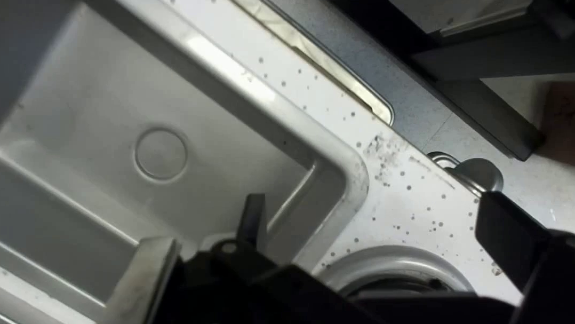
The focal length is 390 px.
Depth of the surface at (x=492, y=69) from the viewer? Roughly is fine. 563 mm.
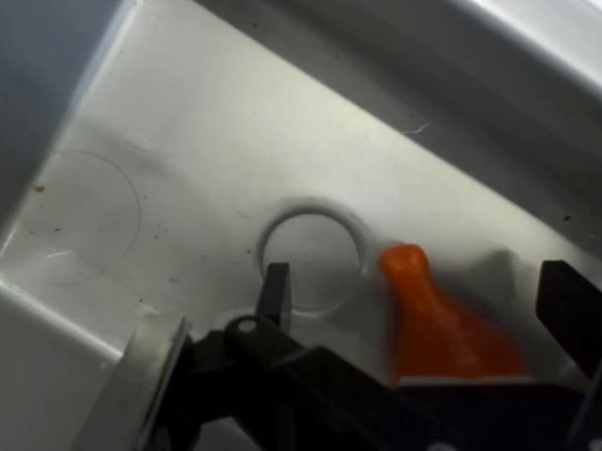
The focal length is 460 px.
Depth of the surface at (x=189, y=200) from the viewer? Roughly is fine. 188 mm.
